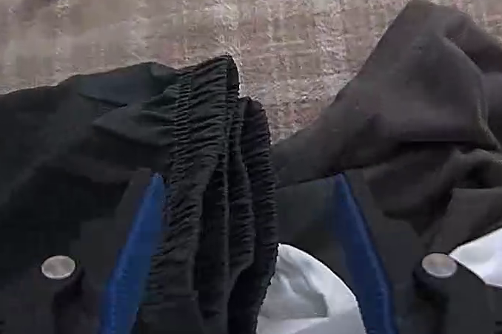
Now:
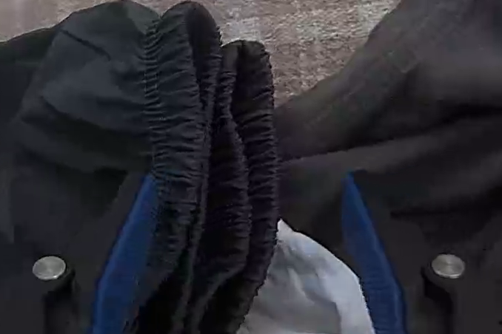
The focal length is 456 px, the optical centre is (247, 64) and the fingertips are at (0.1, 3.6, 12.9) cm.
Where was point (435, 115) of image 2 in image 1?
[387, 149]
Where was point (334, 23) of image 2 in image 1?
[305, 89]
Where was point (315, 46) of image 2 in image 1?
[290, 107]
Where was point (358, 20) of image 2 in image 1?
[323, 87]
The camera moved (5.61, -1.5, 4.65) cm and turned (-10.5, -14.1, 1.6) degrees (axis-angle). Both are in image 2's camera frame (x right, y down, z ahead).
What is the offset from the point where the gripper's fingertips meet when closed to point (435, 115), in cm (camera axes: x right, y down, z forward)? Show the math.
Same point in image 1: (387, 149)
Lens distortion: noticeable, but triangulation still works here
With the camera's turn undone = (387, 149) rotated by (10.5, 14.1, -1.6) degrees = (521, 63)
Shift in x = 521 − 435 = 86 px
Pixels from centre = 521 − 247 = 274 px
Depth = (focal length × move right − pixels from centre × move ahead) / shift = (456 × 5.61 − 274 × 4.65) / 86 = (2558.16 − 1274.1) / 86 = 1284.06 / 86 = 14.9 cm
Right of the camera ≈ 6.6 cm
Down from the camera ≈ 1.8 cm
From the fingertips = (right, down, depth) − fingertips = (6.6, 1.8, 14.9) − (0.1, 3.6, 12.9) = (6.5, -1.8, 2.0) cm
Between the fingers? no
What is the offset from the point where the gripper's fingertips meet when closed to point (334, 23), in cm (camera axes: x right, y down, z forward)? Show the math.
Same point in image 1: (305, 89)
Lens distortion: small
With the camera's turn undone = (305, 89) rotated by (10.5, 14.1, -1.6) degrees = (426, 0)
Shift in x = 426 − 334 = 92 px
Pixels from centre = 426 − 247 = 179 px
Depth = (focal length × move right − pixels from centre × move ahead) / shift = (456 × 5.61 − 179 × 4.65) / 92 = (2558.16 − 832.35) / 92 = 1725.81 / 92 = 18.8 cm
Right of the camera = (x − centre x) × depth / focal length = (334 − 247) × 18.8 / 456 = 3.6 cm
Down from the camera = (y − centre y) × depth / focal length = (23 − 64) × 18.8 / 456 = -1.7 cm
From the fingertips = (right, down, depth) − fingertips = (3.6, -1.7, 18.8) − (0.1, 3.6, 12.9) = (3.5, -5.3, 5.9) cm
Between the fingers? no
